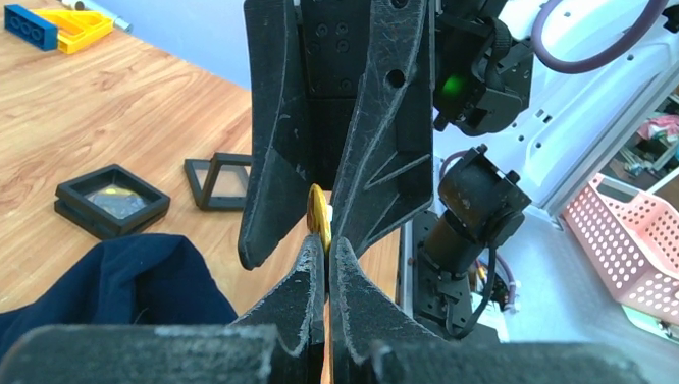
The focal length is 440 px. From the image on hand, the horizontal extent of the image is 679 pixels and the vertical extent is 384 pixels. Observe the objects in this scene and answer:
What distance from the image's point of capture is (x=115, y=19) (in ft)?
2.301

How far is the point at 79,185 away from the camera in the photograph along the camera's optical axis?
38.1 centimetres

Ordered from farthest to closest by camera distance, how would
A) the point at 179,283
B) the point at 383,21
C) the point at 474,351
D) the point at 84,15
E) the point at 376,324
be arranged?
the point at 84,15
the point at 179,283
the point at 383,21
the point at 376,324
the point at 474,351

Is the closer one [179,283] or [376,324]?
[376,324]

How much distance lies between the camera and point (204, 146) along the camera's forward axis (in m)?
0.542

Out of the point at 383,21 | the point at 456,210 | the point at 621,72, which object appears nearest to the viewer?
the point at 383,21

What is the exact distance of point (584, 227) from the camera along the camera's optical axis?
0.762 m

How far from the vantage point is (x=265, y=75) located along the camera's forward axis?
195mm

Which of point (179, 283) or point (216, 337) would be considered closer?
point (216, 337)

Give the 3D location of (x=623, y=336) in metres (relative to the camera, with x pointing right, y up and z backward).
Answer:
(0.384, -0.196, -0.595)

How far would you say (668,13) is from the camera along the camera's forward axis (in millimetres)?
379

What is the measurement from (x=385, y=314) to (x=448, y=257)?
0.447 meters

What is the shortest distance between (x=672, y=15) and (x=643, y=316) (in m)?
0.470

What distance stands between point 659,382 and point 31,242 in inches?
27.67

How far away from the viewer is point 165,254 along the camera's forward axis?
24.3cm

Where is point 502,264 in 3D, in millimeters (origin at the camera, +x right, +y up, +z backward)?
(218, -97, -594)

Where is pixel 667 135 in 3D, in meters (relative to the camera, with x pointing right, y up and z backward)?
(2.939, 0.504, -3.957)

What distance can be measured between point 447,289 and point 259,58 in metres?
0.380

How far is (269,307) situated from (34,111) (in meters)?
0.503

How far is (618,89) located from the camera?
1.355 ft

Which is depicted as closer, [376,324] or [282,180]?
[376,324]

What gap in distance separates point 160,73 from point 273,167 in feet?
1.756

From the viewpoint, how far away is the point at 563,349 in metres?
0.034
